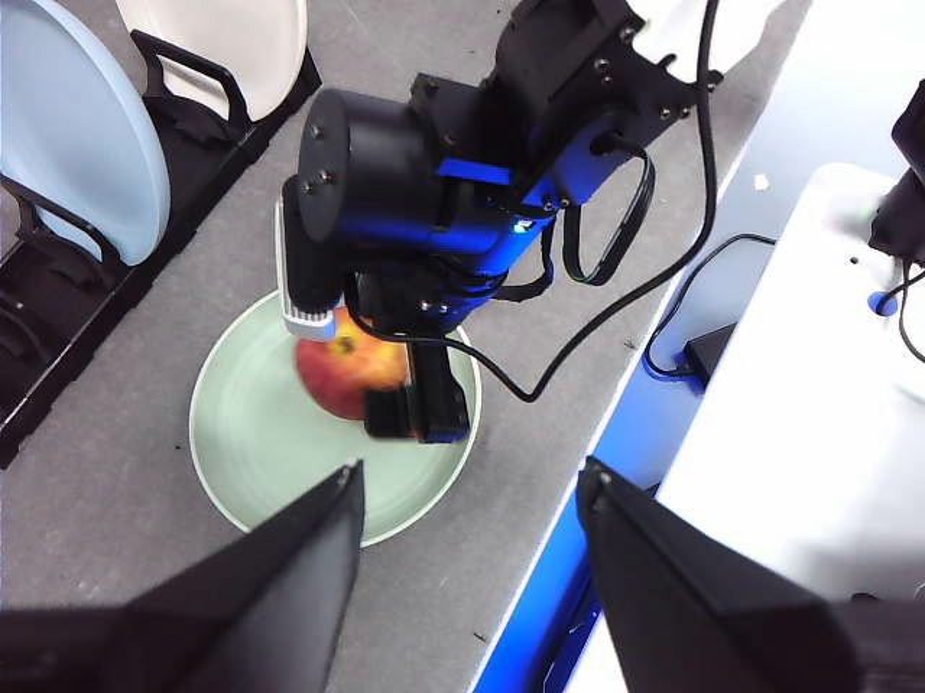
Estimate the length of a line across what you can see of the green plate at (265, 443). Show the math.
Physical size ≈ 19.4 cm
Opposite edges: (194, 389), (457, 475)
Apparent size = √((457 − 194)² + (475 − 389)²) = 277 px
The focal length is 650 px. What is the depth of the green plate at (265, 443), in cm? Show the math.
Depth = focal length × physical size ÷ apparent size = 650 × 19.4 ÷ 277 = 45.5 cm
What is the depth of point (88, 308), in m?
0.50
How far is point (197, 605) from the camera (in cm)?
7.8
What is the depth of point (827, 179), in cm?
49.9
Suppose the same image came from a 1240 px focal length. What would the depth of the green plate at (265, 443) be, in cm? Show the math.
Depth = focal length × physical size ÷ apparent size = 1240 × 19.4 ÷ 277 = 86.8 cm
